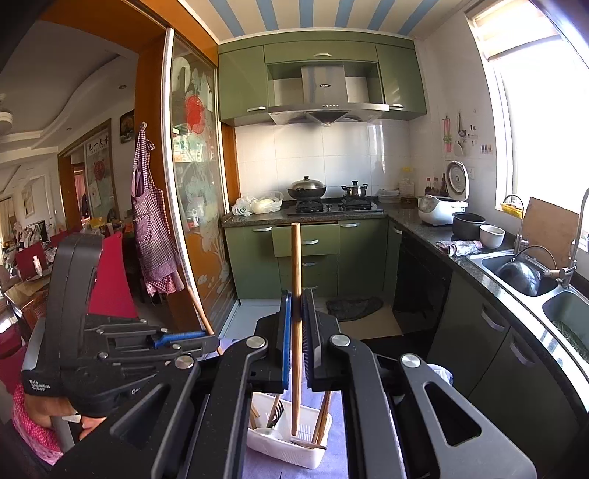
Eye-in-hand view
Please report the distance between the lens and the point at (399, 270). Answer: 139.9 centimeters
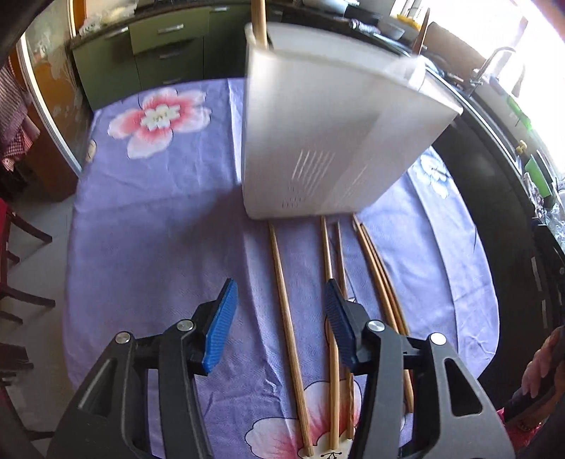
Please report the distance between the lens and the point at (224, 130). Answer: 25.0 centimeters
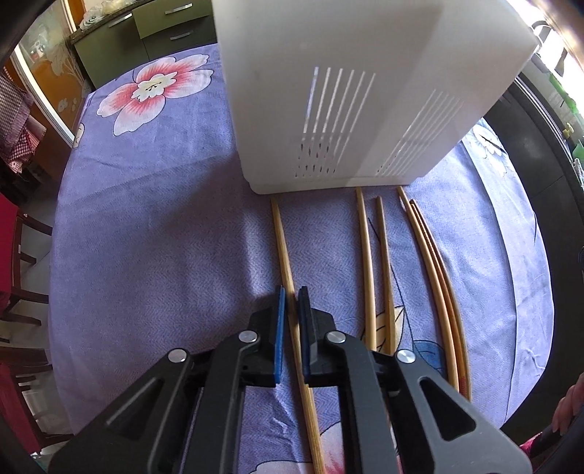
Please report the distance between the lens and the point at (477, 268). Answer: 14.4 centimeters
